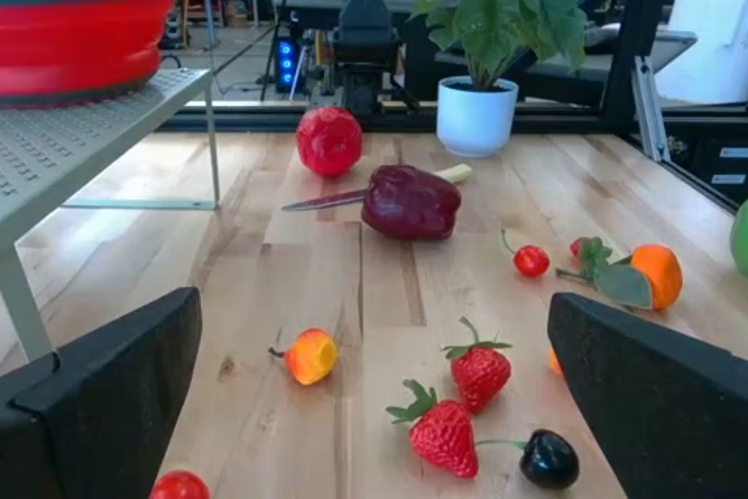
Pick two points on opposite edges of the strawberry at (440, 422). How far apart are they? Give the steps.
Actual span ≈ 3.1 cm
Edge pixels: (422, 458), (452, 400)
Span in pixels = sqrt((452 - 422)^2 + (458 - 400)^2) = 65 px
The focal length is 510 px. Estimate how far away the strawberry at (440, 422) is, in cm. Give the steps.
Depth = focal length * actual span / span in pixels = 510 * 3.1 / 65 = 24.3 cm
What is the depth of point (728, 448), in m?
0.065
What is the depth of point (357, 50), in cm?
68.4
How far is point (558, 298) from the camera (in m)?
0.105
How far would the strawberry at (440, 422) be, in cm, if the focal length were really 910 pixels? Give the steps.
Depth = focal length * actual span / span in pixels = 910 * 3.1 / 65 = 43.4 cm
